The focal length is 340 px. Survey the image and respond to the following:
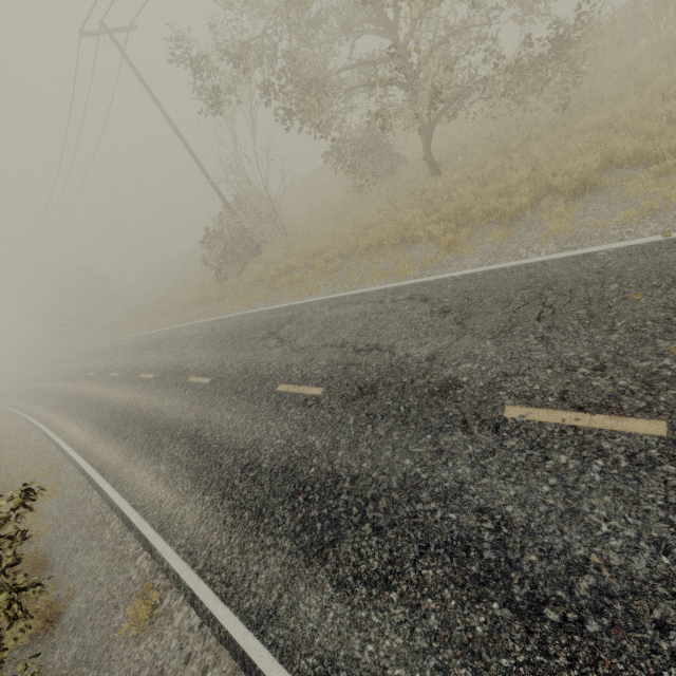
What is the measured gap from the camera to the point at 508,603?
9.96 feet

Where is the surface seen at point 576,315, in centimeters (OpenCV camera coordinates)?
(347, -33, 493)

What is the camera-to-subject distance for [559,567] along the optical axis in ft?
9.90

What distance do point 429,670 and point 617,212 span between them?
25.4ft

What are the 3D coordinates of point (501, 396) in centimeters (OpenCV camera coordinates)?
(220, 79, 456)

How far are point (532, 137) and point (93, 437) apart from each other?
18428mm

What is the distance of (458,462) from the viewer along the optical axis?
166 inches

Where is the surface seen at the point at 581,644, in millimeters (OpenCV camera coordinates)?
(1901, 2395, 2639)

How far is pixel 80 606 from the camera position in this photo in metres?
6.39

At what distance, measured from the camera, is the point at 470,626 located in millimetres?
3068

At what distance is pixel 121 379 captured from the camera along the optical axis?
16.0 metres

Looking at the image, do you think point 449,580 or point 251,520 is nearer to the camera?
point 449,580

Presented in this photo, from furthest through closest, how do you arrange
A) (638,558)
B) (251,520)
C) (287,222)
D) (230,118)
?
(287,222), (230,118), (251,520), (638,558)

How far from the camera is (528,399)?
14.2ft

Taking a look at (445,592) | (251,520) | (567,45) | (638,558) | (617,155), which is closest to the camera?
(638,558)

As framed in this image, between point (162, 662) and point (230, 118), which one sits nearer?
point (162, 662)

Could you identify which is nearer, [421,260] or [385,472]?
[385,472]

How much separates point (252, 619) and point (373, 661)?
69.5 inches

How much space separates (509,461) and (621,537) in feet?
3.67

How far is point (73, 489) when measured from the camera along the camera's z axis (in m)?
10.4
